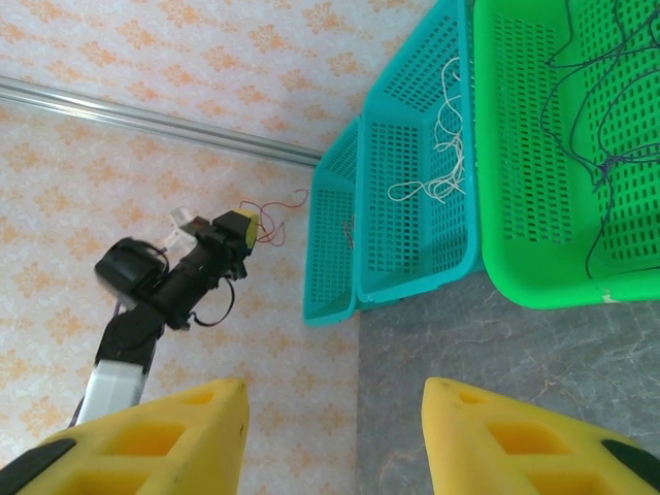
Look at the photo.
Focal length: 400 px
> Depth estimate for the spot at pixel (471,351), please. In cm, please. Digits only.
50
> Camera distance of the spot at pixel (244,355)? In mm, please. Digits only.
762
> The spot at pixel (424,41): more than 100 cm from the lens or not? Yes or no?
No
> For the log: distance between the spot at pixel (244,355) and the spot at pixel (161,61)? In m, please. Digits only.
0.53
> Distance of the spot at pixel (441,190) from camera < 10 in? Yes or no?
No
